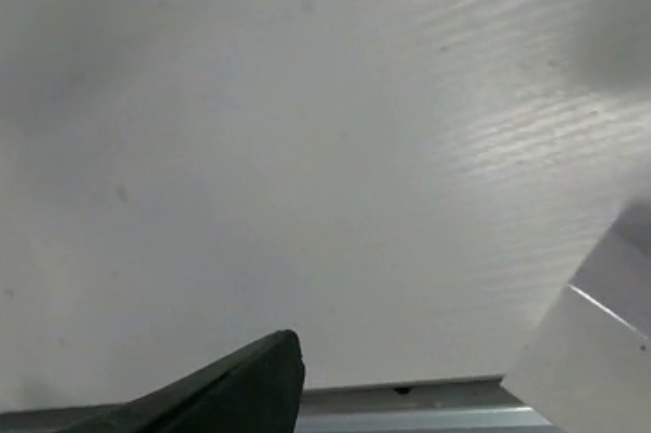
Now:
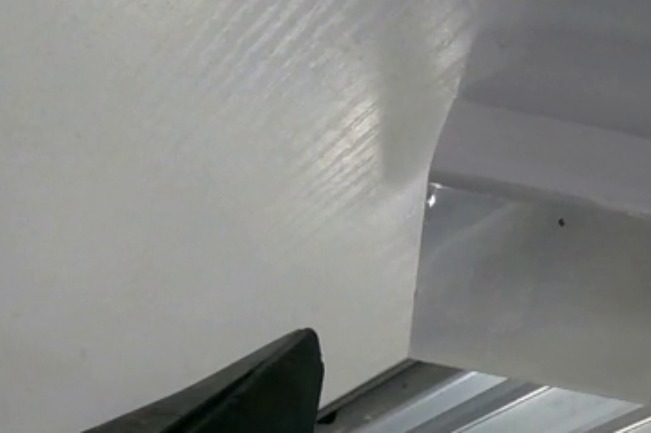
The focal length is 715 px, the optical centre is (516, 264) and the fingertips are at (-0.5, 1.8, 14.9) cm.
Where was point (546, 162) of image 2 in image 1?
out of view
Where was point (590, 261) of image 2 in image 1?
[650, 379]
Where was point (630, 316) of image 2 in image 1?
out of view
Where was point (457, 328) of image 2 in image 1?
[541, 380]
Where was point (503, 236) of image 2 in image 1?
[599, 338]
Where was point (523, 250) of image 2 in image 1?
[610, 354]
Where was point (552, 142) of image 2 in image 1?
out of view
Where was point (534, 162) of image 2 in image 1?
[643, 299]
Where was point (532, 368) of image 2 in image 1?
[577, 429]
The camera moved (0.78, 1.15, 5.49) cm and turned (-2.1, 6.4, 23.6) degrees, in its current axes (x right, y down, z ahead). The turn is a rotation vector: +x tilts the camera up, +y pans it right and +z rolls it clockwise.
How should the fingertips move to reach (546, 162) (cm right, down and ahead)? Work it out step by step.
Same point in image 1: out of view, so can't triangulate
Depth by eye ≈ 13.4 cm
Right of the camera = (x − centre x) × depth ÷ focal length = (546 − 516) × 13.4 ÷ 715 = 0.6 cm
Down from the camera = (y − centre y) × depth ÷ focal length = (162 − 264) × 13.4 ÷ 715 = -1.9 cm
From the fingertips = (right, down, depth) − fingertips = (0.6, -1.9, 13.4) − (-0.5, 1.8, 14.9) = (1.1, -3.7, -1.5) cm
Between the fingers? no
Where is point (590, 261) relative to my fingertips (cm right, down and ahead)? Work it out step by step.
Same point in image 1: (650, 379)
Lens distortion: small
Without the rotation = (650, 379) rotated by (2.1, -6.4, -23.6) degrees = (599, 305)
Parallax in y = 305 − 261 = 44 px
Pixels from centre = 305 − 264 = 41 px
Depth = (focal length × move down − pixels from centre × move ahead) ÷ parallax = (715 × 1.15 − 41 × 5.49) ÷ 44 = (822.25 − 225.09) ÷ 44 = 597.16 ÷ 44 = 13.6 cm
Right of the camera = (x − centre x) × depth ÷ focal length = (590 − 516) × 13.6 ÷ 715 = 1.4 cm
Down from the camera = (y − centre y) × depth ÷ focal length = (261 − 264) × 13.6 ÷ 715 = -0.1 cm
From the fingertips = (right, down, depth) − fingertips = (1.4, -0.1, 13.6) − (-0.5, 1.8, 14.9) = (1.9, -1.9, -1.3) cm
Between the fingers? no
